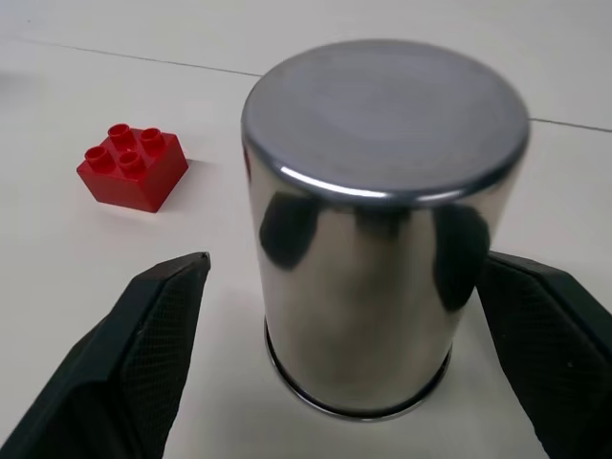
Depth-wise, pixel (504, 259) or pixel (144, 138): which comes first? Answer in JSON.
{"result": "pixel (504, 259)"}
Pixel (348, 297) nearer to the lens than pixel (313, 383)? Answer in JSON.
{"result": true}
What's the depth to pixel (346, 386)? Measure in millimeters. Answer in JSON.
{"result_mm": 92}
What's the distance from my viewpoint to pixel (594, 135)? Measure in millimeters. Answer in JSON.
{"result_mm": 177}
